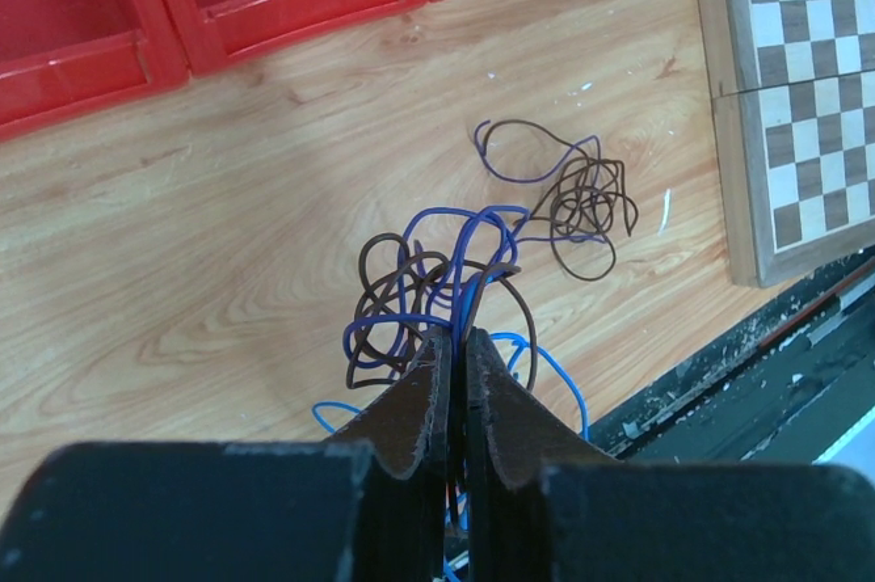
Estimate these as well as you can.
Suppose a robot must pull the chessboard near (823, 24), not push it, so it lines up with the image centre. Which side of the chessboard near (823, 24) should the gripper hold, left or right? Left
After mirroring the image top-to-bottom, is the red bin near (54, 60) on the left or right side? Left
